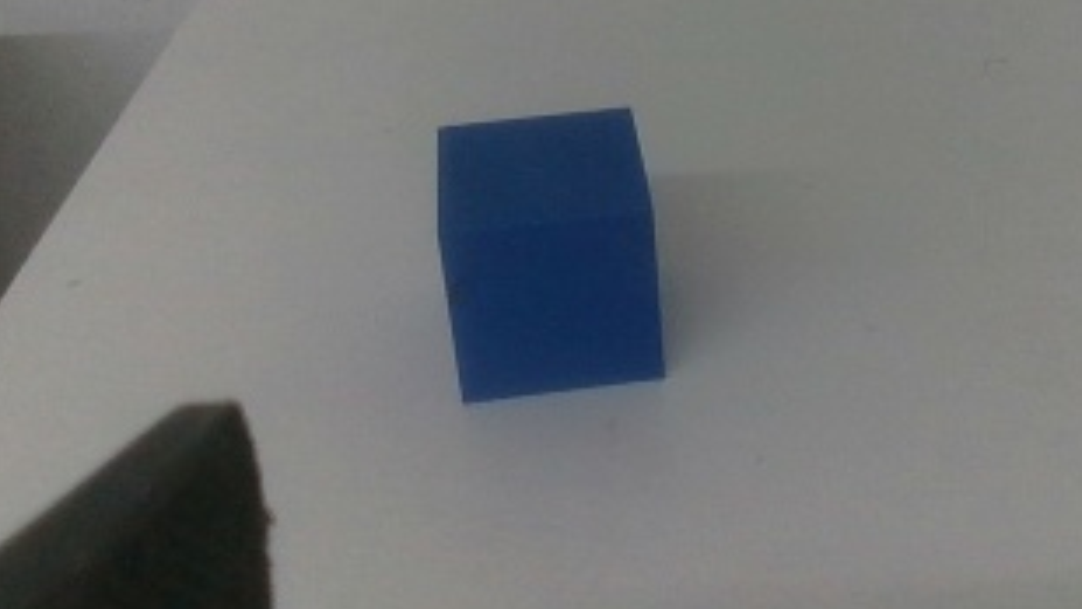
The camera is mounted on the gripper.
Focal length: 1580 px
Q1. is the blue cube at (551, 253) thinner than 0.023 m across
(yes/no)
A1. No

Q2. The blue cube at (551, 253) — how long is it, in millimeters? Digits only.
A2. 69

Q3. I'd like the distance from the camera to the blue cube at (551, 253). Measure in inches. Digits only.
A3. 14

